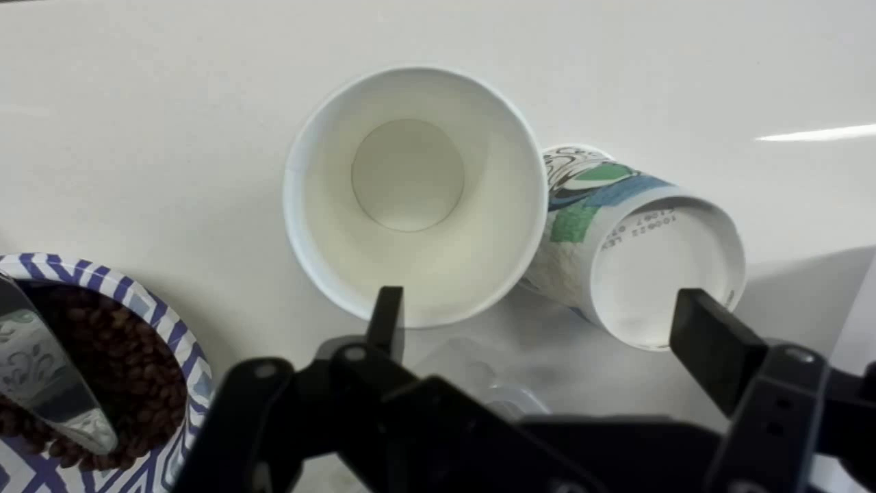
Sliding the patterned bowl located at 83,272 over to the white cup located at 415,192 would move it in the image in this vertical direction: up.
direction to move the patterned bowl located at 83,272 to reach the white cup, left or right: right
